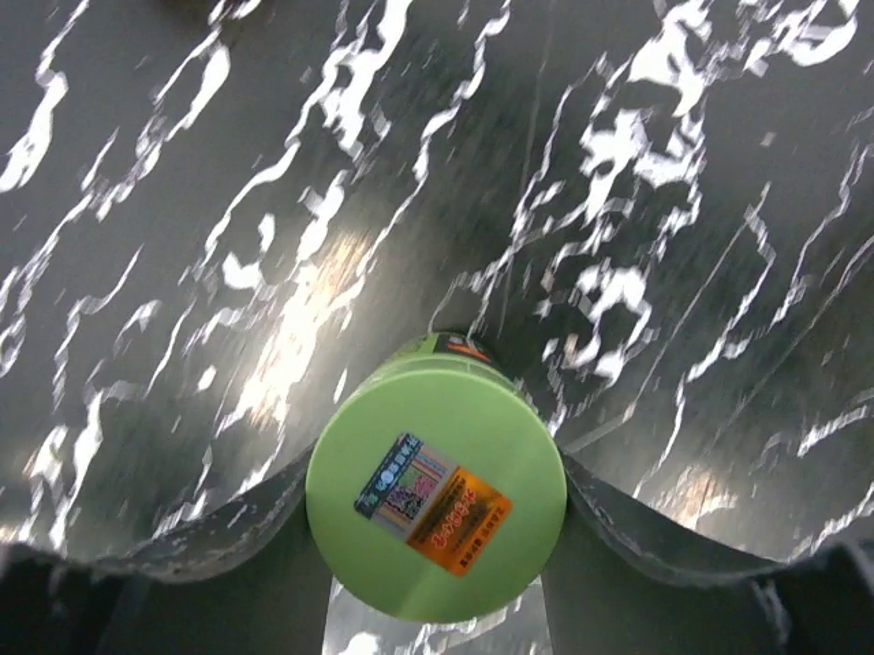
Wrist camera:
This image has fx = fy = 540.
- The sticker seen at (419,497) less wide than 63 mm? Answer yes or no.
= yes
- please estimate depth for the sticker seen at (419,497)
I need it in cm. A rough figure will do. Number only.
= 10
